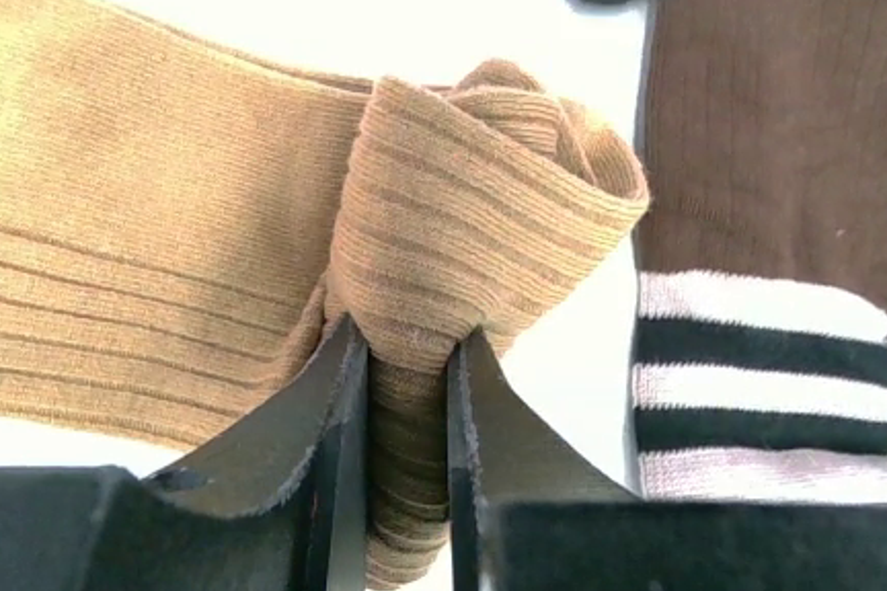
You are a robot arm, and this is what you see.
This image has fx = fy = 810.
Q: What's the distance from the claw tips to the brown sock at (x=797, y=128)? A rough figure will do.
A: The gap is 104 mm.
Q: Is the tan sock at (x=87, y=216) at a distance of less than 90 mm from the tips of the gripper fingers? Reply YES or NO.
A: YES
